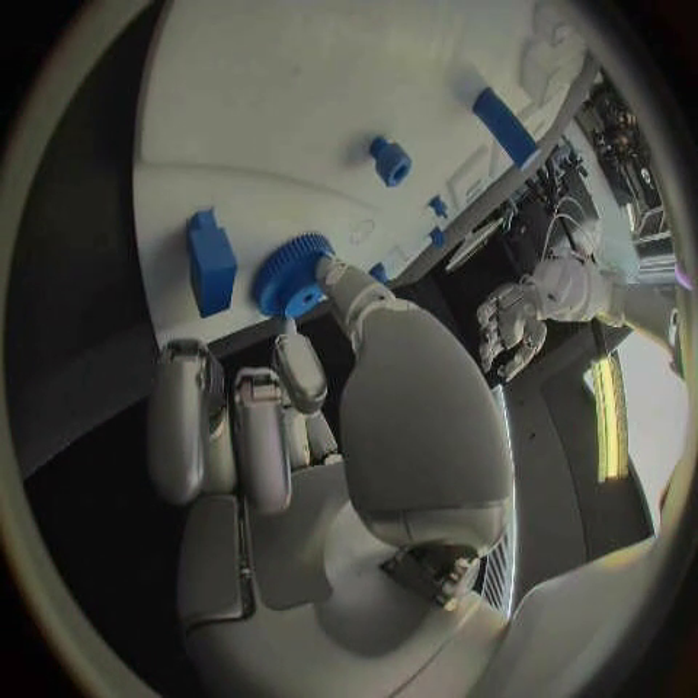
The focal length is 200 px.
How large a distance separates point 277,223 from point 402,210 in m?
0.125

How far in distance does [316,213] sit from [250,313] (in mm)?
86

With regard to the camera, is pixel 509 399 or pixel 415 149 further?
pixel 509 399

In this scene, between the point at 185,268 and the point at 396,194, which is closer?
the point at 185,268

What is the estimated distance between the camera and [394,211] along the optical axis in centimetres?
15.7

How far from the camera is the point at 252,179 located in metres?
0.062

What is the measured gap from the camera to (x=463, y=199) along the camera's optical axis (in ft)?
0.668

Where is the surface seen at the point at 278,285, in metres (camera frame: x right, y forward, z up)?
(-0.041, 0.118, 0.033)

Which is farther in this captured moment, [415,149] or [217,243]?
[415,149]

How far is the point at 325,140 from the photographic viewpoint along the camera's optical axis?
0.204 ft

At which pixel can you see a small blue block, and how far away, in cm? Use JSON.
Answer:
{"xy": [210, 262], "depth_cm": 5.3}

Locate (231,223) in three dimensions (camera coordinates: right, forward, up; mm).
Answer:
(-50, 73, 46)

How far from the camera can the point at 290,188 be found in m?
0.077

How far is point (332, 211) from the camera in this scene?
0.111 metres

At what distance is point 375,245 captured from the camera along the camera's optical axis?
7.74 inches

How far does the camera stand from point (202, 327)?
119mm

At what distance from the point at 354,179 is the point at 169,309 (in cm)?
11.9
